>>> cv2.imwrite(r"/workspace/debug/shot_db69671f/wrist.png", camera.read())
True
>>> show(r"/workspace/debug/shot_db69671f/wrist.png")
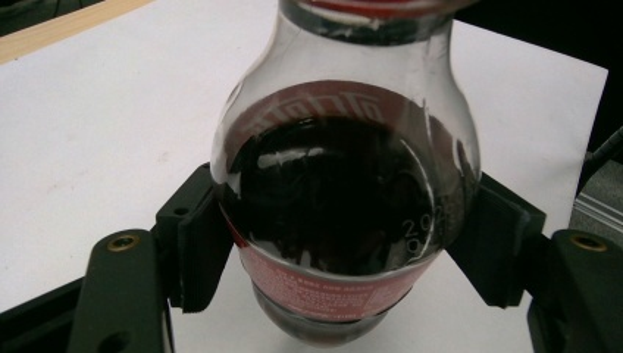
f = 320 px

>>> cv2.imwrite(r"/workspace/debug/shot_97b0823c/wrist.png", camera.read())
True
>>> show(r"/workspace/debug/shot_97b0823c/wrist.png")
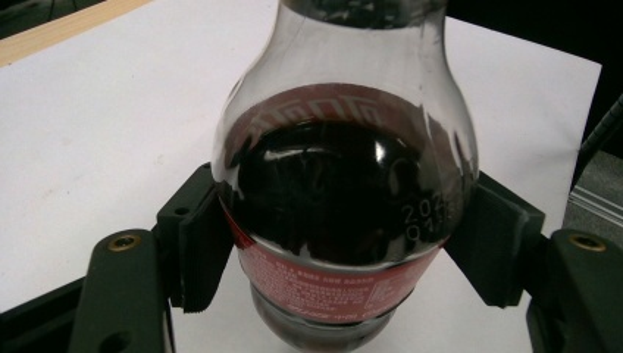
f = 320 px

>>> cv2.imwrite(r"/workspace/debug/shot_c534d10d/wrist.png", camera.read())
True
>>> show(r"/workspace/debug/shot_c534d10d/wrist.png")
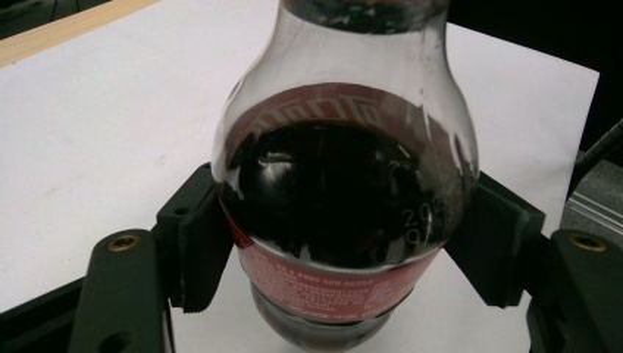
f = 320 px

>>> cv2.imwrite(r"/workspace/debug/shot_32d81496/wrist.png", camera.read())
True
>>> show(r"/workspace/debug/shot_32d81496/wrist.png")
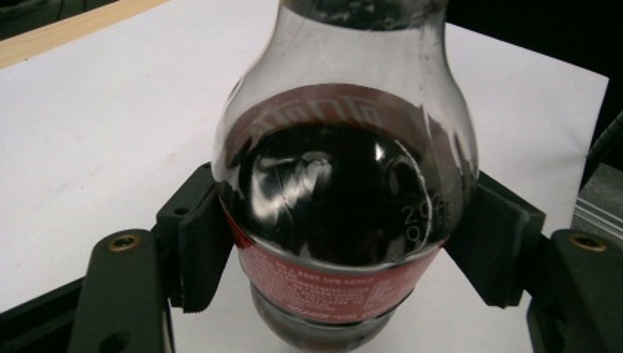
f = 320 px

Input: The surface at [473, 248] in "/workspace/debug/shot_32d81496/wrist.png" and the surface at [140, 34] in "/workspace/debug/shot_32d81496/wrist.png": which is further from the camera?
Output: The surface at [140, 34] in "/workspace/debug/shot_32d81496/wrist.png"
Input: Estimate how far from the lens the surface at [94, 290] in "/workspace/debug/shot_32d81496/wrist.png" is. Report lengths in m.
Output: 0.059 m
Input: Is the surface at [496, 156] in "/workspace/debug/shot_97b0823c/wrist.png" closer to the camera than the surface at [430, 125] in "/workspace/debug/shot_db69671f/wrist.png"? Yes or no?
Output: No
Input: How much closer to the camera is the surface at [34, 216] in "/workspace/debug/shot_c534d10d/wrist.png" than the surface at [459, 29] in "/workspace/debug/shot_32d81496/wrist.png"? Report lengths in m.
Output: 0.201 m
